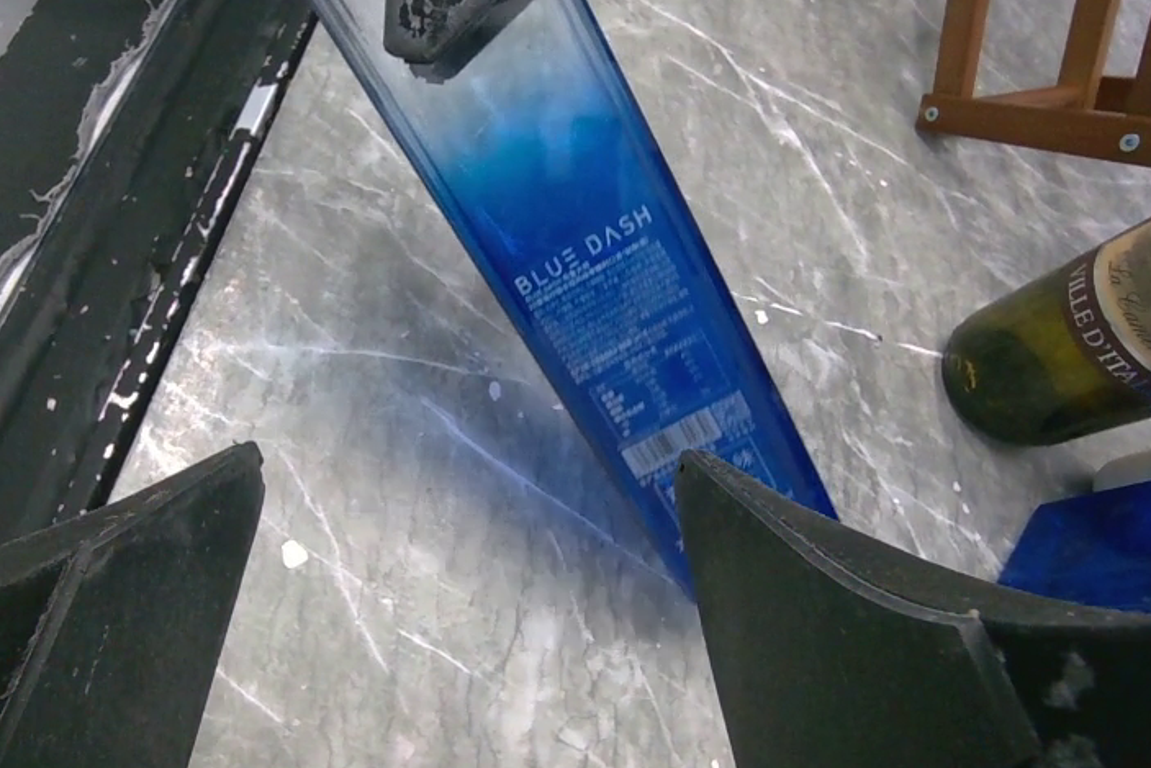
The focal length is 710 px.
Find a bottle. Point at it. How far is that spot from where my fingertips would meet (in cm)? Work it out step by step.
Where the fingertips would meet: at (463, 469), depth ≈ 14.9 cm
Bottle: at (1058, 357), depth ≈ 29.8 cm
Ahead = object depth - fingertip depth = 29.8 - 14.9 = 14.9 cm
Right of the fingertips ≈ 24.7 cm
Down from the fingertips ≈ -2.8 cm
Straight-line distance = √(ahead² + right² + down²) = √(14.9² + 24.7² + (-2.8)²) = 29.0 cm
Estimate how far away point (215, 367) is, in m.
0.29
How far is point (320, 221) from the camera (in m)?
0.32
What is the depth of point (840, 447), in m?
0.33
